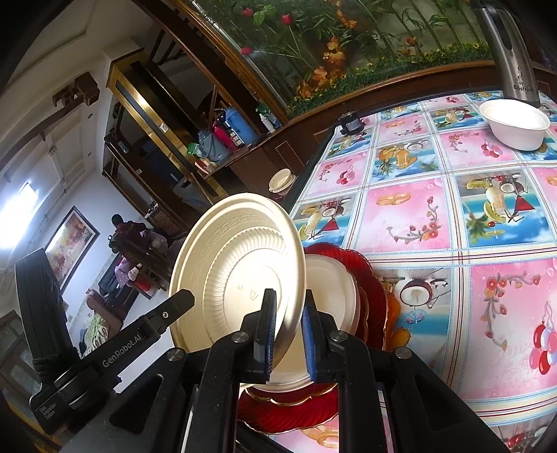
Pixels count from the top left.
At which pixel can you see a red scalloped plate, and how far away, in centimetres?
(348,258), 20 centimetres
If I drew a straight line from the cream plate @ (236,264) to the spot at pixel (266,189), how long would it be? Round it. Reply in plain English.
It's about 158 centimetres.
